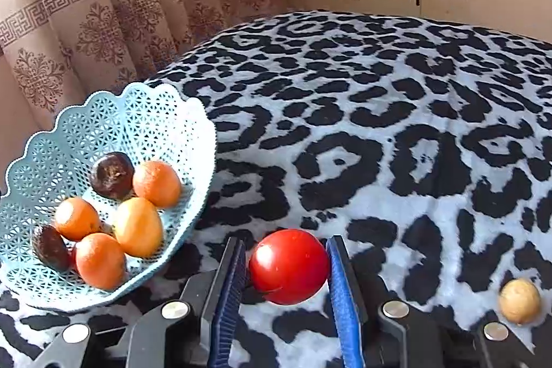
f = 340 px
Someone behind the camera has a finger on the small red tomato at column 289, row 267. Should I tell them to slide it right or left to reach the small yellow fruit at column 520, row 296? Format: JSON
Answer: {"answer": "right"}
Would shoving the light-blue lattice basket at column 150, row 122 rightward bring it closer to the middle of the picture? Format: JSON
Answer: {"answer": "yes"}
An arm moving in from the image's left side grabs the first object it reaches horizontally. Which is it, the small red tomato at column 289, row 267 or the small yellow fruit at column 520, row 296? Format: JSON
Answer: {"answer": "the small red tomato"}
